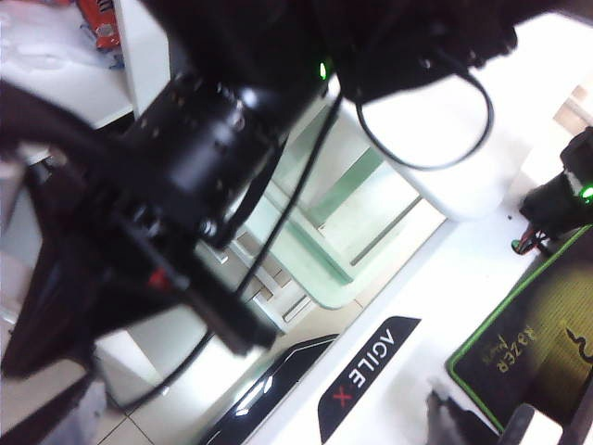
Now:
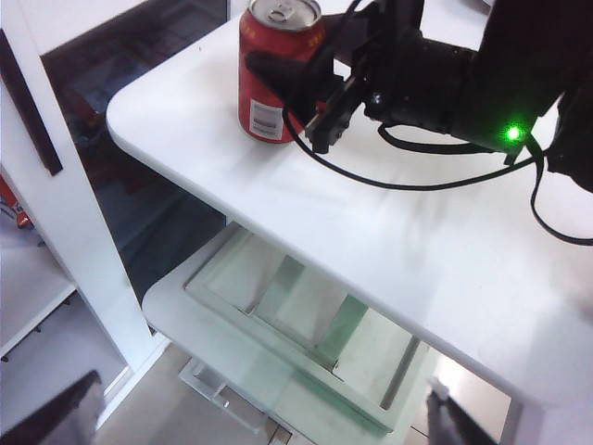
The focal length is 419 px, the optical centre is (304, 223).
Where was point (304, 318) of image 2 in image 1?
[305, 187]
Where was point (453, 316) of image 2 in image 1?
[410, 148]
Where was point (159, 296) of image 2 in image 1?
hidden
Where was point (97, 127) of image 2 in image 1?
out of view
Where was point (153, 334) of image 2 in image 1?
hidden
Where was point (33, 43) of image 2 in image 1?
out of view
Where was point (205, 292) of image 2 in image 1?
hidden
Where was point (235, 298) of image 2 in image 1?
hidden
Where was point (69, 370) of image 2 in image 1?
hidden
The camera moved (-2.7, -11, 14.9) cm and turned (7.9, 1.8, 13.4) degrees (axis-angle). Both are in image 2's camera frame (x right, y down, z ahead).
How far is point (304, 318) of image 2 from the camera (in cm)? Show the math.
Match in image 1: (305, 187)
Lens distortion: small
Without the rotation = (305, 187) rotated by (-7.9, -1.8, -13.4) degrees = (290, 247)
Parallax in y = 247 - 318 = -71 px
Pixels from centre = 247 - 223 = 24 px
Depth = (focal length × move down - pixels from centre × move ahead) / parallax = (419 × (-11) - 24 × 14.9) / (-71) = (-4609 - 357.6) / (-71) = -4966.6 / (-71) = 70.0 cm
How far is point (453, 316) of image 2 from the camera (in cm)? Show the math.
Match in image 1: (410, 148)
Lens distortion: small
Without the rotation = (410, 148) rotated by (-7.9, -1.8, -13.4) degrees = (381, 186)
Parallax in y = 186 - 316 = -130 px
Pixels from centre = 186 - 223 = -37 px
Depth = (focal length × move down - pixels from centre × move ahead) / parallax = (419 × (-11) - (-37) × 14.9) / (-130) = (-4609 - (-551.3)) / (-130) = -4057.7 / (-130) = 31.2 cm
